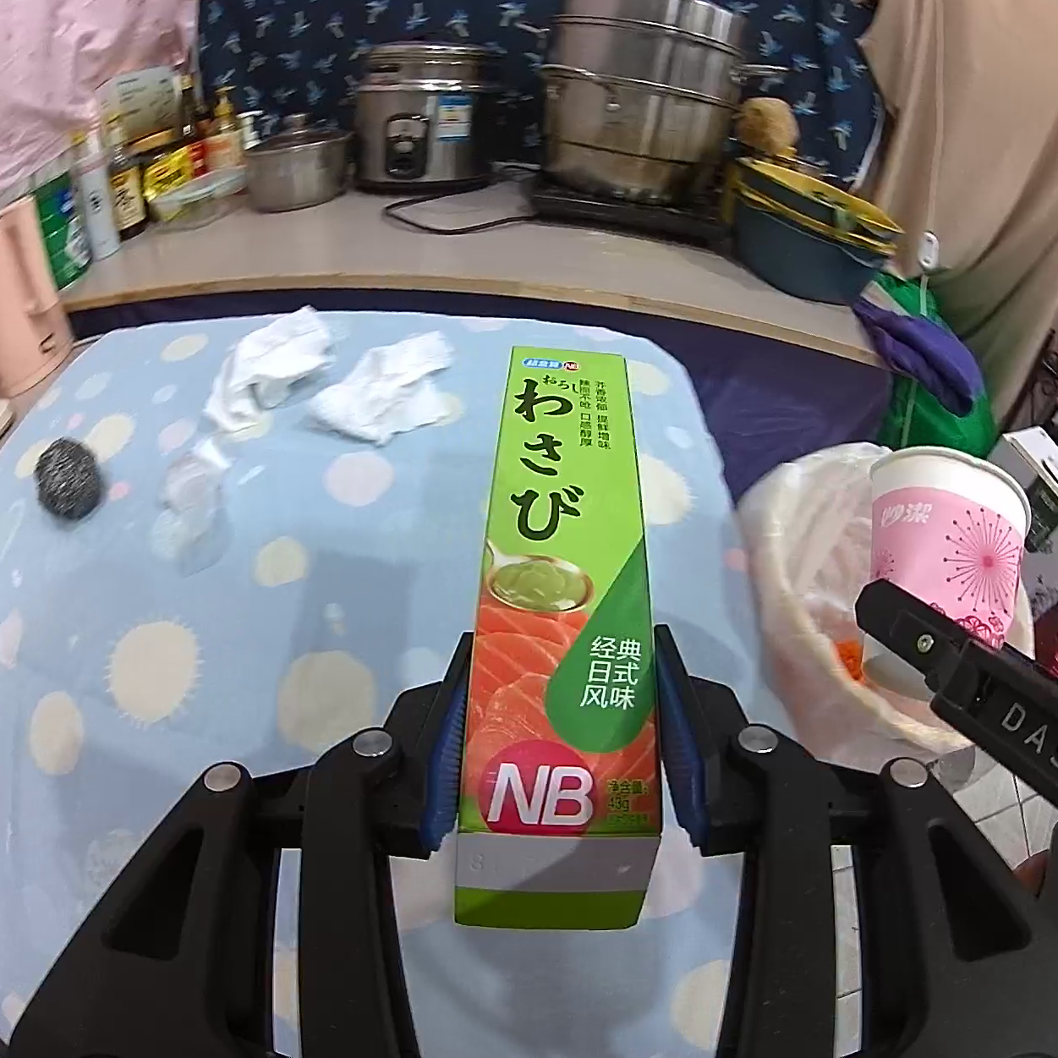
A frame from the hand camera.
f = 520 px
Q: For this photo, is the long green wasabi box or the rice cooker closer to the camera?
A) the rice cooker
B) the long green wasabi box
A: B
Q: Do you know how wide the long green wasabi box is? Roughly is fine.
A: 4 centimetres
